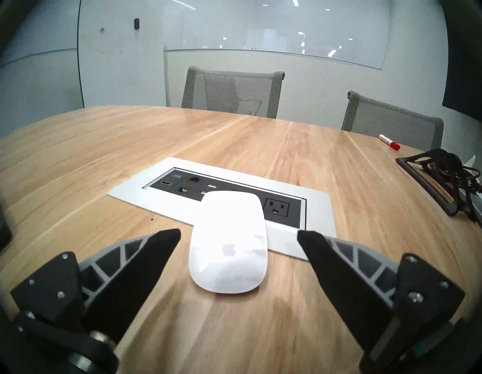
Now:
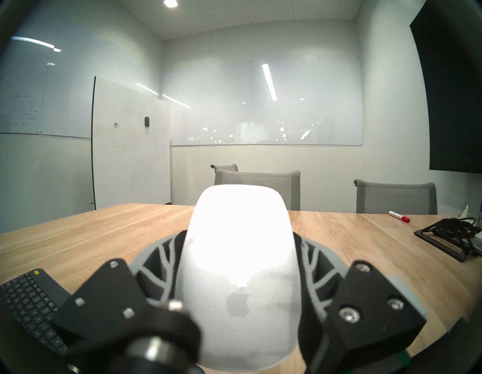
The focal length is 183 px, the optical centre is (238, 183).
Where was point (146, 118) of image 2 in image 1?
[136, 19]
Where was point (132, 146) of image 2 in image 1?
[121, 51]
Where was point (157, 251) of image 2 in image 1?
on the gripper
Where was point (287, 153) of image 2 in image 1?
[296, 65]
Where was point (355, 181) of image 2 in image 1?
[349, 92]
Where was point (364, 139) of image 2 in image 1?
[385, 63]
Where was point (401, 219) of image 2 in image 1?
[389, 144]
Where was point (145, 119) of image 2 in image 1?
[135, 21]
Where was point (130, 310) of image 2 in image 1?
on the gripper
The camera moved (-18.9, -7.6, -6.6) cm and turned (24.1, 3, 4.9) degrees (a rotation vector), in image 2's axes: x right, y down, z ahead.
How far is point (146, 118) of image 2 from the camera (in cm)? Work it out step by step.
In image 1: (136, 19)
Lens distortion: too large to triangulate
Depth ~ 223.6 cm
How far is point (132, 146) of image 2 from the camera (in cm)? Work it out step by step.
In image 1: (121, 51)
Lens distortion: too large to triangulate
Depth ~ 208.9 cm
